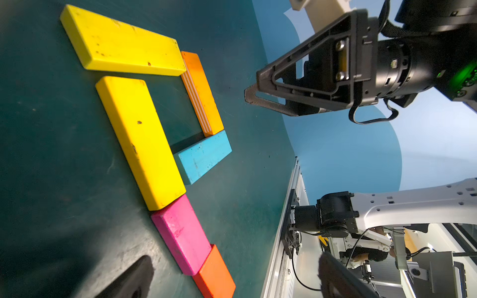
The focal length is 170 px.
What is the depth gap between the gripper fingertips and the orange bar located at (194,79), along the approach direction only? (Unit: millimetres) 131 mm
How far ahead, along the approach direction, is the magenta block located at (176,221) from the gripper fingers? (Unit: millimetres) 34 mm
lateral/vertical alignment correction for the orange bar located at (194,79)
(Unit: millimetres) Left 44 mm, then up 78 mm
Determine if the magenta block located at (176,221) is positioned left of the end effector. Yes
